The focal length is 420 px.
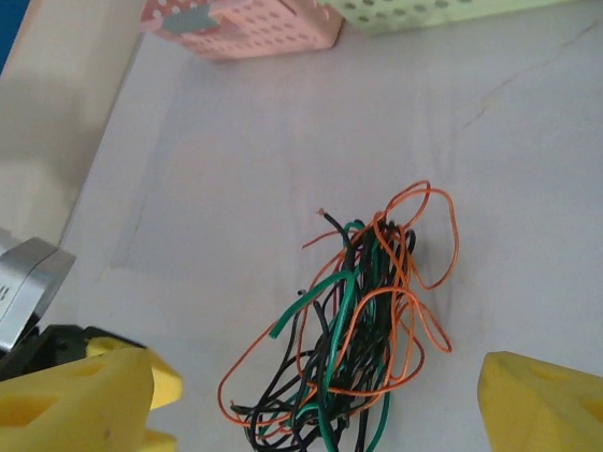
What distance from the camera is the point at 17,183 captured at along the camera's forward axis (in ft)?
2.14

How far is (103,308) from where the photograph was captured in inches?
18.98

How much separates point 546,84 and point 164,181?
0.37 metres

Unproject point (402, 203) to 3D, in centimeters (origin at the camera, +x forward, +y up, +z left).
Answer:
(25.6, 1.4, -6.2)

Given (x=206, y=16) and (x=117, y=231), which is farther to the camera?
(x=117, y=231)

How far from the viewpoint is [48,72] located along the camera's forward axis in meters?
0.64

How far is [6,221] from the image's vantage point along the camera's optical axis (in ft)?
2.14

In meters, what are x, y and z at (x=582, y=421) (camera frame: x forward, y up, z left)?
(0.063, -0.030, -0.042)

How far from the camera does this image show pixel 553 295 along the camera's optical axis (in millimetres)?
190

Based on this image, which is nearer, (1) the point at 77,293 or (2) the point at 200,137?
(2) the point at 200,137

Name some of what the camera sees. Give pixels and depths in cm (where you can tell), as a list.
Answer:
- cables (365, 349)
- pink basket (242, 10): 30.4 cm

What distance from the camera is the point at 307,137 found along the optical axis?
32.7 cm

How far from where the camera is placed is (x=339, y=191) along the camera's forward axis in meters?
0.29

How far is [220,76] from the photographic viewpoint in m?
0.44

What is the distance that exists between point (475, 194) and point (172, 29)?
289 millimetres

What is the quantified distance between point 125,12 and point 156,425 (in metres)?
0.65

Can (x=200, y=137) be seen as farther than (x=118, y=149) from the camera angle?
No

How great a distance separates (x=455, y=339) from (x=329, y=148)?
16.0 centimetres
